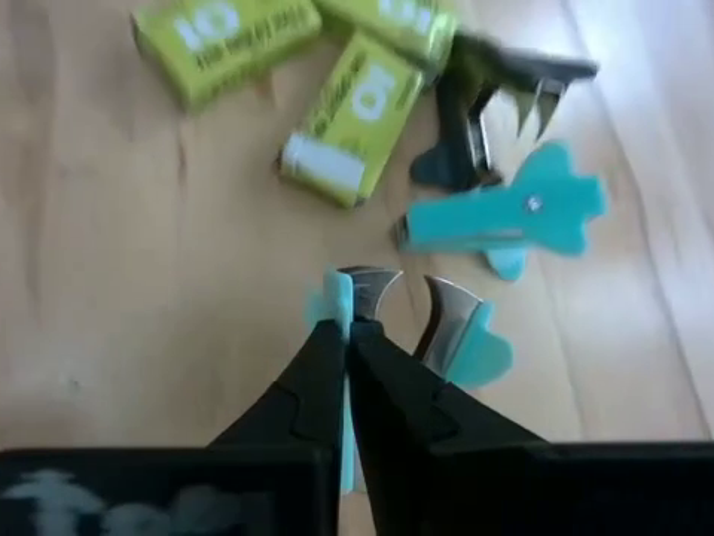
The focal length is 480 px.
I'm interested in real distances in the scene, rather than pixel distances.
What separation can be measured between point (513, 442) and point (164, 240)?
0.107m

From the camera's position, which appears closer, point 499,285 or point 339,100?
point 339,100

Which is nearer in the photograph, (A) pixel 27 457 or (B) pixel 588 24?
(A) pixel 27 457

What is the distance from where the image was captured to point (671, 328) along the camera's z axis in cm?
19.7

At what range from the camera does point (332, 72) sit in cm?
15.2

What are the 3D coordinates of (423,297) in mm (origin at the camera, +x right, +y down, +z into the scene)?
(21, 9, 160)

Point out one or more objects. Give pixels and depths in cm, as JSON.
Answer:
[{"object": "teal staple remover", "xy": [478, 355], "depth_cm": 14.4}]

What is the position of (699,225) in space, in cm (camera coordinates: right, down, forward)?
(14.4, -1.8, 21.6)

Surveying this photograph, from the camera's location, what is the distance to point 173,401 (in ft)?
0.408

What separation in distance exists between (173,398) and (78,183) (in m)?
0.065

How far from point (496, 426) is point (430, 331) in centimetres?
8.5

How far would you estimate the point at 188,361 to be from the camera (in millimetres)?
128

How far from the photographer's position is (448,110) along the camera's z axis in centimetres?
17.5

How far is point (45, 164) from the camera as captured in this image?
0.411 feet

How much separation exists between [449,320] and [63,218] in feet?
0.370

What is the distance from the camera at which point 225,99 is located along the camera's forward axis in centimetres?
14.9

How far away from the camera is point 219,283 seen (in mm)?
136

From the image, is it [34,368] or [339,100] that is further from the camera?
[339,100]
